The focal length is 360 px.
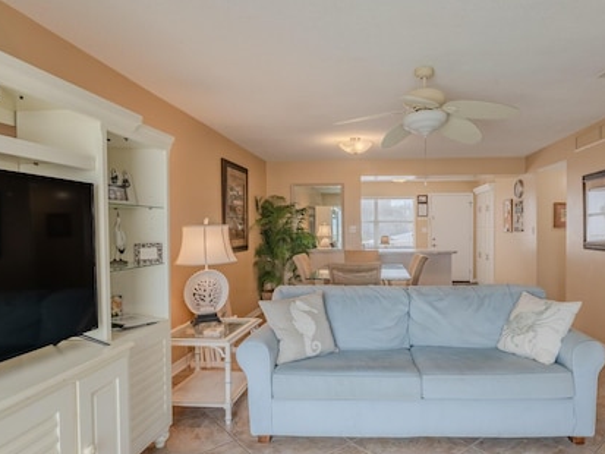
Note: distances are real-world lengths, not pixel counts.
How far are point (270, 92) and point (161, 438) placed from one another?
249 centimetres

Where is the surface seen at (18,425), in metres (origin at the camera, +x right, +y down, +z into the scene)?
(-0.87, 0.63, 1.26)

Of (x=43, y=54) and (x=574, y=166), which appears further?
(x=574, y=166)

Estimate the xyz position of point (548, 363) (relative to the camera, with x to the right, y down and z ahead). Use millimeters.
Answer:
(1460, 811, 1912)

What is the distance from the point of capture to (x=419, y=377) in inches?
78.0

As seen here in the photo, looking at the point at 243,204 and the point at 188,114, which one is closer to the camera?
the point at 188,114

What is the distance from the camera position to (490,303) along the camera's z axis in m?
2.39

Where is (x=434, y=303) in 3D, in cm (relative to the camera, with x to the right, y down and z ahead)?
(96, 56, 247)

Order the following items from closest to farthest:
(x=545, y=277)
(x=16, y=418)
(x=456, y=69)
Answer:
(x=16, y=418) < (x=456, y=69) < (x=545, y=277)

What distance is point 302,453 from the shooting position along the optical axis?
6.67ft

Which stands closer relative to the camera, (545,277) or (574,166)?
(574,166)

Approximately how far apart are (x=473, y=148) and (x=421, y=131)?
2.81 m

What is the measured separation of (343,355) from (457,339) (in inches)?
31.9

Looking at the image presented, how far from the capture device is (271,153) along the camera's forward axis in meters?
5.39

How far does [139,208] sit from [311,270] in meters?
2.96

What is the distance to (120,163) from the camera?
7.73 feet

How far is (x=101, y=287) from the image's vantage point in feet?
5.92

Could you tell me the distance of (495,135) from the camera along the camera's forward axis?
4045 mm

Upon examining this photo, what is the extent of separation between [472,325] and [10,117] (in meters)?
2.79

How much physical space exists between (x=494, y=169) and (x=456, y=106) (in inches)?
142

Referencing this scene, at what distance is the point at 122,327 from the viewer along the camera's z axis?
2.08 metres

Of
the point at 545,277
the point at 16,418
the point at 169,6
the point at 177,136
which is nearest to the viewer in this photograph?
the point at 16,418

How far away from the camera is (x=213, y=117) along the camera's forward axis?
149 inches
